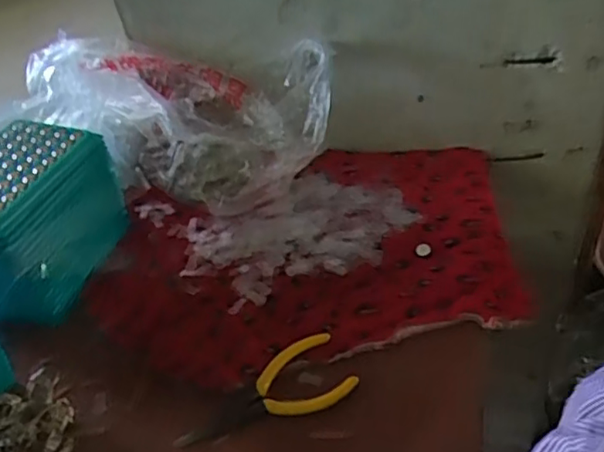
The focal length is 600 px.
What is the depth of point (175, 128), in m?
0.507
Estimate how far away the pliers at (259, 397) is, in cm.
40.1
